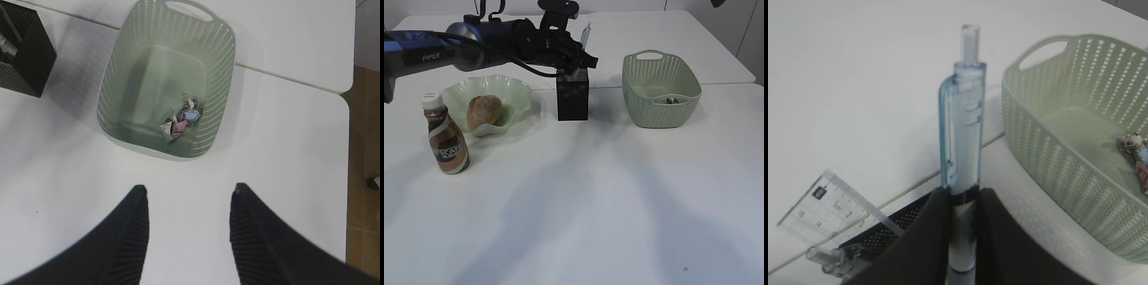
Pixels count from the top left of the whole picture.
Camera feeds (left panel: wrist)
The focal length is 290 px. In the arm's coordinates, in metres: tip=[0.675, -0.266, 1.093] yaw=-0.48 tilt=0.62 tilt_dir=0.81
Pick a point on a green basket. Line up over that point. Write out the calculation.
Green basket: at (127, 72)
Going straight down, the gripper lands at: (143, 184)
Error right in the image ≈ -0.027 m
Error up in the image ≈ 0.170 m
Image right, in the arm's axes = (cos(yaw), sin(yaw)) = (cos(-0.48), sin(-0.48)) = (0.887, -0.462)
Image up, in the arm's axes = (-sin(yaw), cos(yaw)) = (0.462, 0.887)
Move = error right · image right + error up · image up = -0.027 · (0.887, -0.462) + 0.170 · (0.462, 0.887) = (0.055, 0.163) m
New position = tip + move = (0.675, -0.266) + (0.055, 0.163) = (0.730, -0.103) m
Distance to move = √(0.055² + 0.163²) = 0.172 m
Lined up to begin with (within 0.02 m)? 0.172 ≥ 0.02, so no
